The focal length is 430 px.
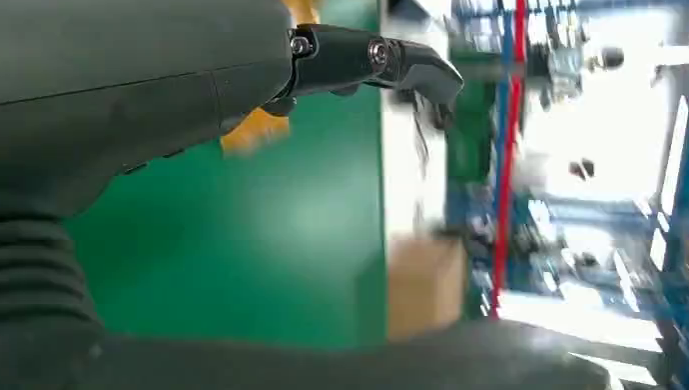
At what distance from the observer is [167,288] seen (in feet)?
1.319

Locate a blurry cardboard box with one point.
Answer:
(422, 283)

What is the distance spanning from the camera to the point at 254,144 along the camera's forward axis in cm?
48.8

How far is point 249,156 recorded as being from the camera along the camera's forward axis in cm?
48.4

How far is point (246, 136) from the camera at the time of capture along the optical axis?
1.560 feet

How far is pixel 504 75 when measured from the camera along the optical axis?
2.088 meters
